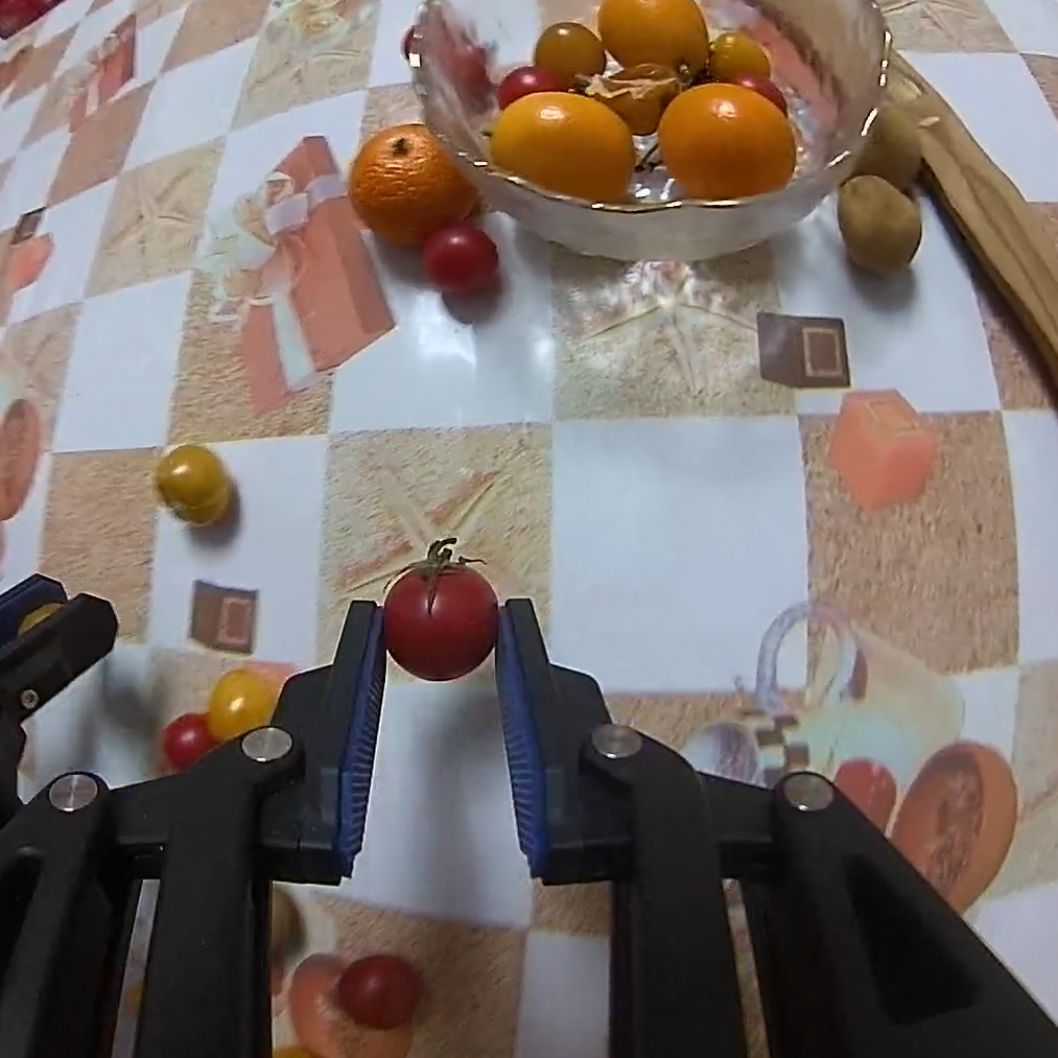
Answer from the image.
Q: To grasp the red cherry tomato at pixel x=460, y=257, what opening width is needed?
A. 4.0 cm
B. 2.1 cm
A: B
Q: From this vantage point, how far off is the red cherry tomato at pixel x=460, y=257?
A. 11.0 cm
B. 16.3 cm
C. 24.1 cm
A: B
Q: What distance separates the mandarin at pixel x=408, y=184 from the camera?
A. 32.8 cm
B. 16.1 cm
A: B
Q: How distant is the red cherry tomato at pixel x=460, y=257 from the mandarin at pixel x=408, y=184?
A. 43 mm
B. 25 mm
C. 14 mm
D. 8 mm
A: B
